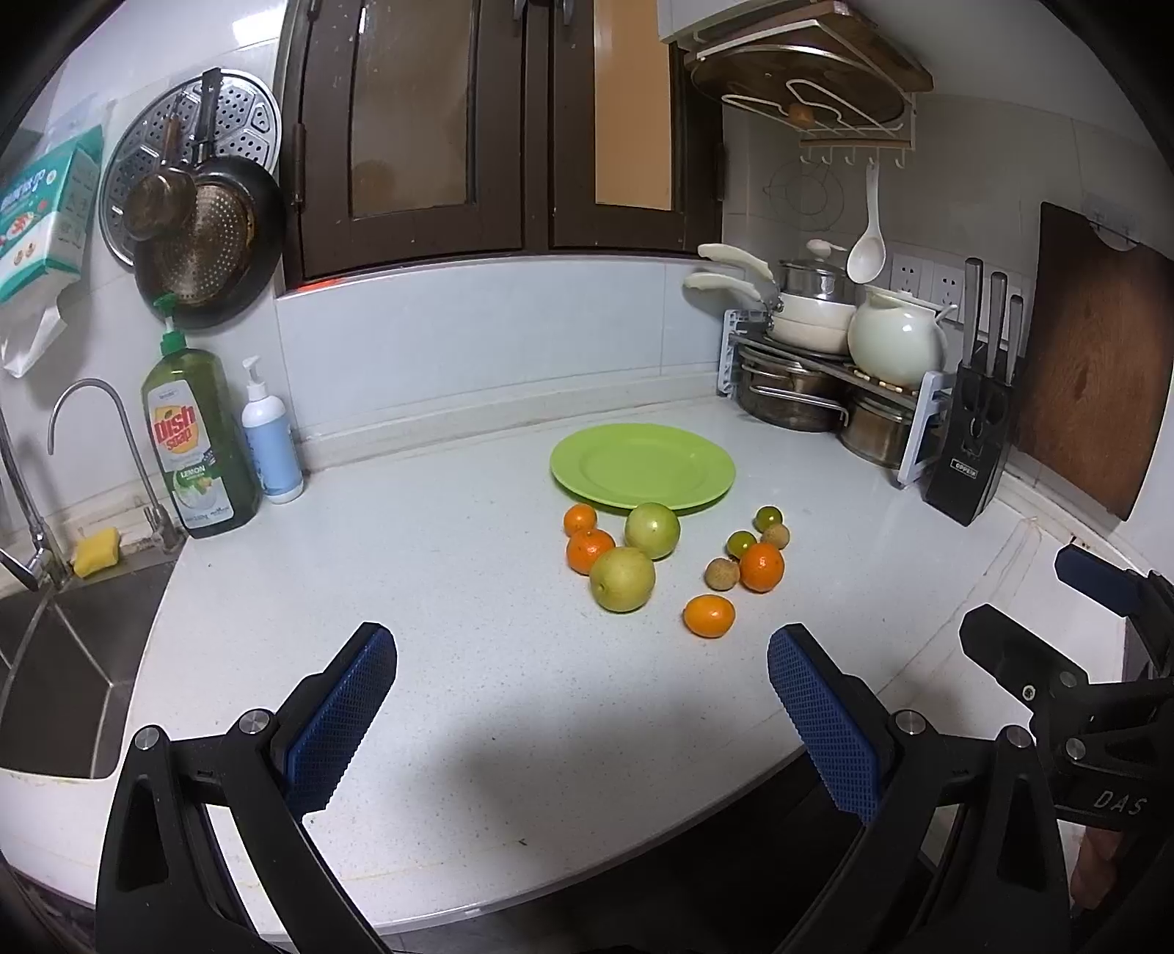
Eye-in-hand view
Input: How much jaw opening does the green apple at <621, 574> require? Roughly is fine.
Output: 5 cm
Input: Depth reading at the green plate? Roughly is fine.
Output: 56 cm
